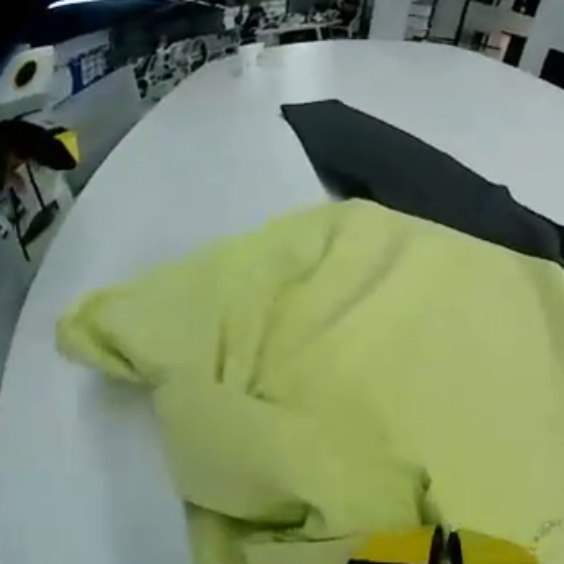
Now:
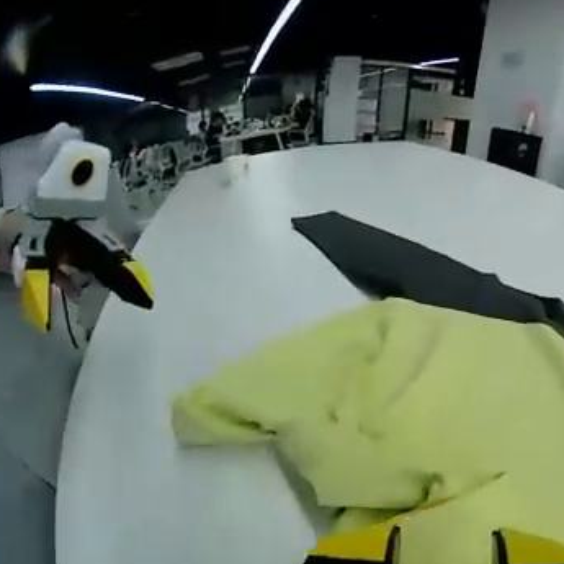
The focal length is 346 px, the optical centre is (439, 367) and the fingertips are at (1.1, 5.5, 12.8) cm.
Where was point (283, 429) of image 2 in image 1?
[158, 377]
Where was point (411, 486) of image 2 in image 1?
[287, 488]
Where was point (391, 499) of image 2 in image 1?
[262, 506]
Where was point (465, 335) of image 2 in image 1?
[437, 258]
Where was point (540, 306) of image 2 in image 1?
[554, 237]
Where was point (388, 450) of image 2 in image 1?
[278, 424]
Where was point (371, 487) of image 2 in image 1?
[240, 483]
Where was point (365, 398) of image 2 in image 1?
[272, 336]
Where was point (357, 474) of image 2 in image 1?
[226, 460]
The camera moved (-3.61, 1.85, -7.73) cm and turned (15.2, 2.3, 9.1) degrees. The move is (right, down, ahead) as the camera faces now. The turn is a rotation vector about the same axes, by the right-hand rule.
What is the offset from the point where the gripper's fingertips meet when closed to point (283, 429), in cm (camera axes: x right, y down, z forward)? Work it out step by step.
Match in image 1: (158, 377)
Lens distortion: too large to triangulate
Estimated depth ~ 18.4 cm
Right of the camera ~ -9.0 cm
Down from the camera ~ 3.6 cm
From the fingertips = (right, down, depth) - fingertips = (-9.0, 3.6, 18.4) - (1.1, 5.5, 12.8) = (-10.1, -1.9, 5.6) cm
Between the fingers? no
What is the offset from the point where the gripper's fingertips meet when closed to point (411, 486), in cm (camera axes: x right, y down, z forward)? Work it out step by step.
Match in image 1: (287, 488)
Lens distortion: large, but it has little effect on this depth
Without the rotation = (287, 488) rotated by (-15.2, -2.3, -9.1) degrees = (278, 638)
Parallax in y = 638 - 486 = 152 px
Pixels from centre = 638 - 367 = 271 px
Depth = (focal length * move down - pixels from centre * move ahead) / parallax = (346 * 1.85 - 271 * (-7.73)) / 152 = (640.1 - (-2094.83)) / 152 = 2734.93 / 152 = 18.0 cm
Right of the camera ~ -1.5 cm
Down from the camera ~ 6.5 cm
From the fingertips = (right, down, depth) - fingertips = (-1.5, 6.5, 18.0) - (1.1, 5.5, 12.8) = (-2.6, 1.0, 5.2) cm
Between the fingers? no
